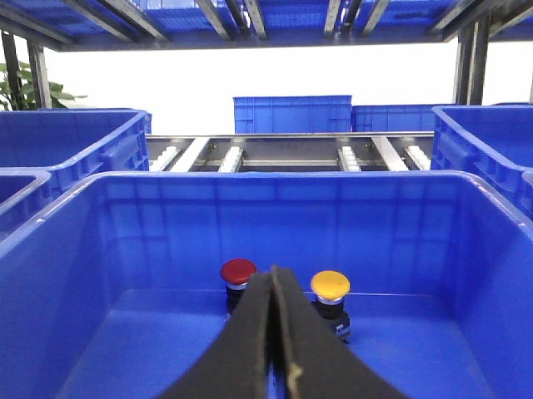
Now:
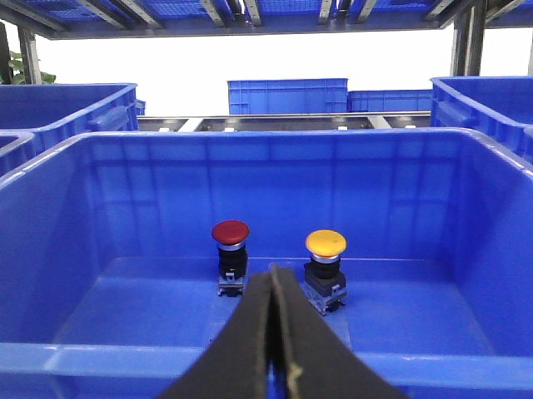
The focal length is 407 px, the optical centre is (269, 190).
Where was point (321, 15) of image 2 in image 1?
[326, 29]
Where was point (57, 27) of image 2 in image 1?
[64, 40]
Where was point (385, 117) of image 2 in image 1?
[388, 138]
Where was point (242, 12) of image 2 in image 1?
[248, 26]
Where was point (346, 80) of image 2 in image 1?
[350, 96]
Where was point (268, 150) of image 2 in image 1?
[275, 191]
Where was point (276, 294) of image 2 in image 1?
on the gripper
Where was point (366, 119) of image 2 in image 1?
[369, 139]
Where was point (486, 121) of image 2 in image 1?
[486, 160]
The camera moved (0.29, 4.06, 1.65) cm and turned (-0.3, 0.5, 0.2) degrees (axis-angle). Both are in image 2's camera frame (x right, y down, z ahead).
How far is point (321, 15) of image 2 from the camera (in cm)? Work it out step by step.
Match in image 1: (326, 29)
Lens distortion: small
Without the rotation = (326, 29) rotated by (0.3, -0.5, -0.2) degrees = (322, 27)
Shift in y = 27 - 15 = 12 px
Pixels from centre = 27 - 190 = -163 px
Depth = (focal length * move down - pixels from centre * move ahead) / shift = (407 * 4.06 - (-163) * 1.65) / 12 = (1652.42 - (-268.95)) / 12 = 1921.37 / 12 = 160.1 cm
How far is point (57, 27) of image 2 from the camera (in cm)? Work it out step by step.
Match in image 1: (64, 40)
Lens distortion: small
Without the rotation = (64, 40) rotated by (0.3, -0.5, -0.2) degrees = (59, 38)
Shift in y = 38 - 27 = 11 px
Pixels from centre = 38 - 190 = -152 px
Depth = (focal length * move down - pixels from centre * move ahead) / shift = (407 * 4.06 - (-152) * 1.65) / 11 = (1652.42 - (-250.8)) / 11 = 1903.22 / 11 = 173.0 cm
